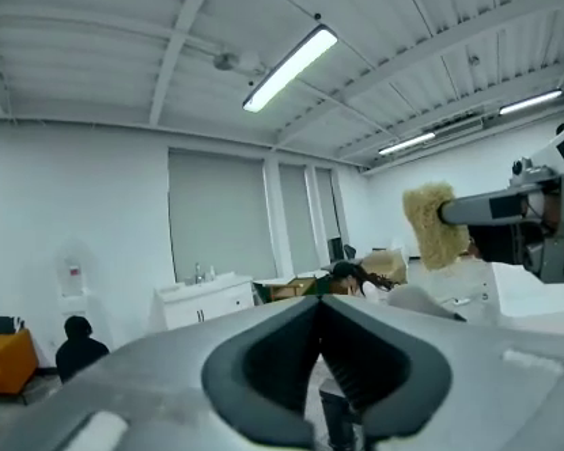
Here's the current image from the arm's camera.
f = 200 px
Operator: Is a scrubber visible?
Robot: Yes.
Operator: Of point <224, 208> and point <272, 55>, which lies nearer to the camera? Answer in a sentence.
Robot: In this photo, of point <224, 208> and point <272, 55>, the one closer to the camera is point <272, 55>.
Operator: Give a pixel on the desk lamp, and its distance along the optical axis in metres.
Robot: I don't see the desk lamp anywhere in the frame.
